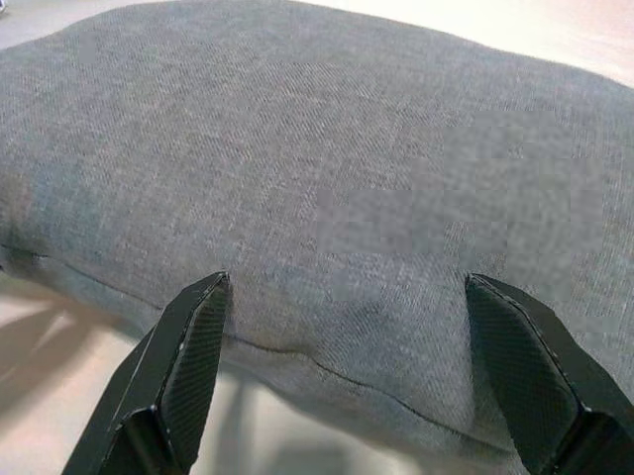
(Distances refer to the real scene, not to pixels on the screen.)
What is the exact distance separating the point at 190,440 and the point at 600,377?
2.97 inches

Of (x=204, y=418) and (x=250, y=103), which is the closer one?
(x=204, y=418)

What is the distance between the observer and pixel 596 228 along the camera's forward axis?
108 millimetres

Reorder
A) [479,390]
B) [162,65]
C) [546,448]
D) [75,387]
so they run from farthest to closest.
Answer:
[75,387] > [162,65] > [479,390] > [546,448]

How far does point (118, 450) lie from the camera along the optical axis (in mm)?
61

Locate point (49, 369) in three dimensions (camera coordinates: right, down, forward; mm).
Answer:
(-120, 62, 182)

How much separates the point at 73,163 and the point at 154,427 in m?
0.097

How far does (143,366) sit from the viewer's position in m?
0.074

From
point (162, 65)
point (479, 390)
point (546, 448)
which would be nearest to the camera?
point (546, 448)

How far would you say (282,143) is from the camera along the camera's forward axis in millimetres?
125

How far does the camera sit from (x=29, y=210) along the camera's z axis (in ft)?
0.436

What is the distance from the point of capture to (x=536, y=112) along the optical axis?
0.421 feet

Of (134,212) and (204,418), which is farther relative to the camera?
(134,212)

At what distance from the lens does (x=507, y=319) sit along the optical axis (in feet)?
0.286

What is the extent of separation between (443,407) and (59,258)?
124mm

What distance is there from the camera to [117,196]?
0.123 meters

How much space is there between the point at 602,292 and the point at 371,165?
0.069 m

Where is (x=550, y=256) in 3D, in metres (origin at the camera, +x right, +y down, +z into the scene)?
(0.062, 0.006, 0.106)

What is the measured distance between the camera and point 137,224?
0.120m

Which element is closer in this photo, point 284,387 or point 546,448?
point 546,448

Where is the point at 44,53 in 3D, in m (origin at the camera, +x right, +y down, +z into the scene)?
(-0.105, -0.069, 0.156)

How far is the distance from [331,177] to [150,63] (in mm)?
86

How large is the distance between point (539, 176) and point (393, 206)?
0.139 ft
